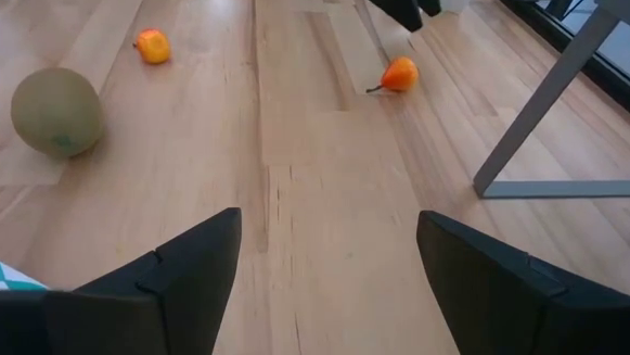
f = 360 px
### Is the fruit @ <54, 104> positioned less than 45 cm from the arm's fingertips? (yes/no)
yes

